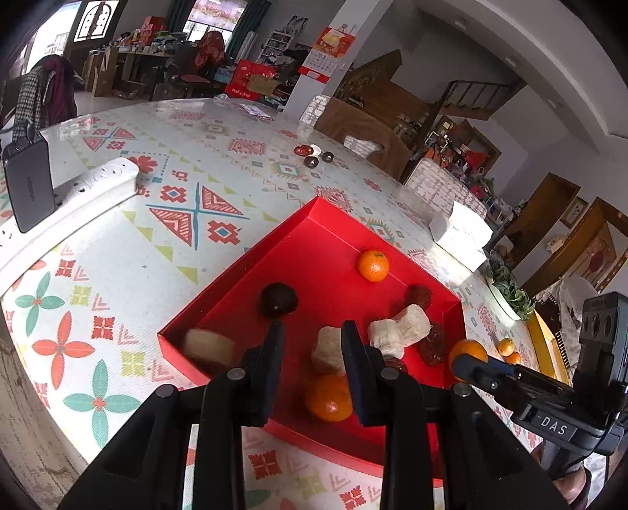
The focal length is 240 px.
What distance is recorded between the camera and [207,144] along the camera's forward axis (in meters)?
0.324

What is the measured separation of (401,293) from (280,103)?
2670 millimetres

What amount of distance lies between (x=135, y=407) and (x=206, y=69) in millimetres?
3664

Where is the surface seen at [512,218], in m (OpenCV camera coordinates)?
(3.249, -0.746, 2.896)

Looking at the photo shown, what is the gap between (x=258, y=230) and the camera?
9.46 inches

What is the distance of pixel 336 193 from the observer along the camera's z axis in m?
0.393

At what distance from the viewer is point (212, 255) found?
19.2 centimetres

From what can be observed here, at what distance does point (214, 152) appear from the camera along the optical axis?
0.315 meters

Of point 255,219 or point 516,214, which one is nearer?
point 255,219

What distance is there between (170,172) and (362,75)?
387.9 cm

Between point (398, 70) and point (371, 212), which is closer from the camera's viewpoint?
point (371, 212)

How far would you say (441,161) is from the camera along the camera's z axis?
2337 mm

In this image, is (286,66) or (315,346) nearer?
(315,346)

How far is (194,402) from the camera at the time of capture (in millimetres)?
63

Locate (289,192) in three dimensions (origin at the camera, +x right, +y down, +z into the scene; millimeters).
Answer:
(-33, -100, 324)

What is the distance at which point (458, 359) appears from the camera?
14.2 centimetres

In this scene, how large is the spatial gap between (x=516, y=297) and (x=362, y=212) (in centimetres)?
45.5
